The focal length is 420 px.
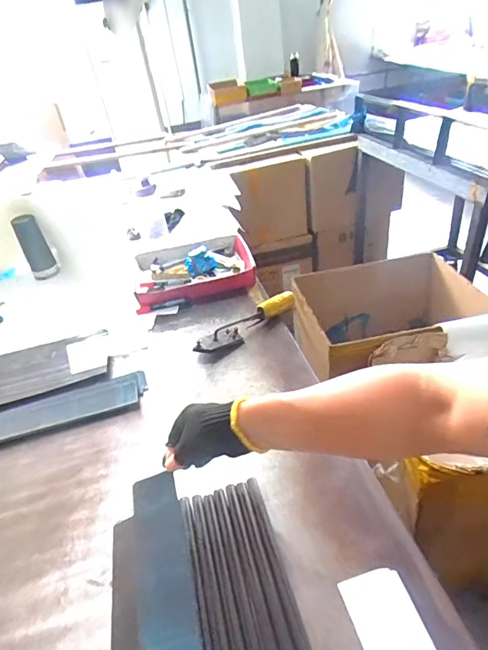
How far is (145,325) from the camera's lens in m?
1.001

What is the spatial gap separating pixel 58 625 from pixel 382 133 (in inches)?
76.31

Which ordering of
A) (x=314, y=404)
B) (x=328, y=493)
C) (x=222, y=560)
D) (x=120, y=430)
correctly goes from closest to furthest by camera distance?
(x=314, y=404), (x=222, y=560), (x=328, y=493), (x=120, y=430)

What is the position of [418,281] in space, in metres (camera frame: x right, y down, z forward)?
(0.649, -0.161, 1.560)

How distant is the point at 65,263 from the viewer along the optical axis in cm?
131.7

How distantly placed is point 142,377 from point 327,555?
0.474m

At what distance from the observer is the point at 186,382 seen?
834mm

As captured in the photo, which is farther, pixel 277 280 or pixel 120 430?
pixel 277 280

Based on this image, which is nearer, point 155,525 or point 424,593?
point 424,593

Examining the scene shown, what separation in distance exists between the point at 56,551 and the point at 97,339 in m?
0.465

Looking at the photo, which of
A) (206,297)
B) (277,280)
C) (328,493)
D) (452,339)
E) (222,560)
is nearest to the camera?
(222,560)

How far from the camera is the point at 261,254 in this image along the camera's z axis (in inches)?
84.35

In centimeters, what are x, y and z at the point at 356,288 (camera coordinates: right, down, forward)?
(42.5, -13.9, 158.4)

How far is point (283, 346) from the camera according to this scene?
86.8 centimetres

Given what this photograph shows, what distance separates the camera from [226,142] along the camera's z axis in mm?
2352

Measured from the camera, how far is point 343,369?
3.991 feet

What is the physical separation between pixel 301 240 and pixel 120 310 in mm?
1245

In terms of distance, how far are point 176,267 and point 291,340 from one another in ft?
1.528

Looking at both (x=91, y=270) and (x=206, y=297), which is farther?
(x=91, y=270)

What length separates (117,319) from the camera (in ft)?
3.344

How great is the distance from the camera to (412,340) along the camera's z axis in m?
1.193

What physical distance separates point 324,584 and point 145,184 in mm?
1032

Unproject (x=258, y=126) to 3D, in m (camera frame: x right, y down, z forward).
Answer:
(0.087, -1.178, 2.474)
